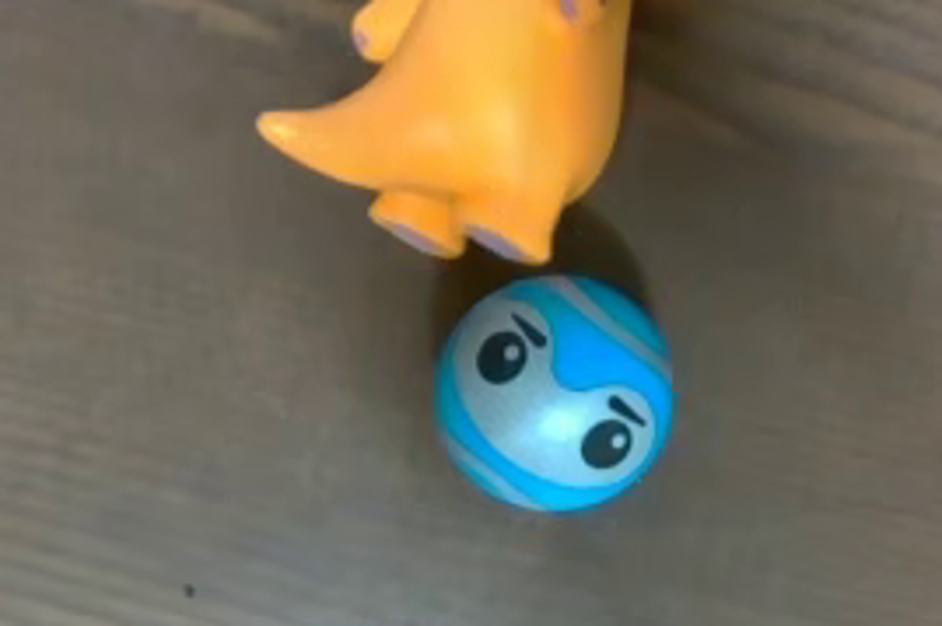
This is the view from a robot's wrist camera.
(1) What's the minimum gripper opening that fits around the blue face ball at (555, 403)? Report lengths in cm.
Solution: 5.4
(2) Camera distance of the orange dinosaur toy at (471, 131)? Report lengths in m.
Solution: 0.263
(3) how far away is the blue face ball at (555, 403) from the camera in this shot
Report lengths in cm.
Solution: 25.6
